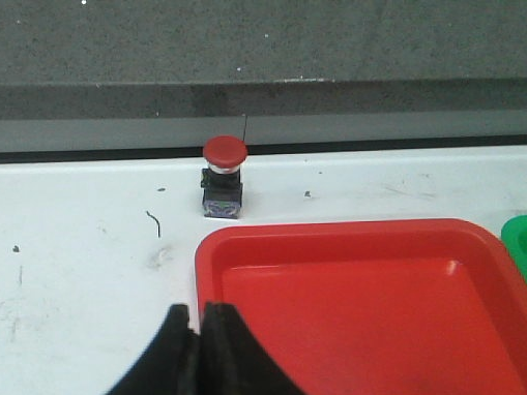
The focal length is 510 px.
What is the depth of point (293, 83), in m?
0.473
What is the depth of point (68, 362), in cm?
38.6
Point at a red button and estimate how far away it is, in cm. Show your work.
Pixel: (226, 152)
Opposite edges: (203, 152), (246, 152)
Size in pixels = 246 - 203 = 43 px
Physical size ≈ 3.7 cm
Depth = focal length * physical size / size in pixels = 510 * 3.7 / 43 = 43.9 cm
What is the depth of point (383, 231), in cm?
43.8
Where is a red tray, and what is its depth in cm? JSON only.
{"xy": [401, 321], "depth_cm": 41.4}
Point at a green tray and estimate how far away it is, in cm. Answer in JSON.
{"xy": [518, 233], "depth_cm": 44.4}
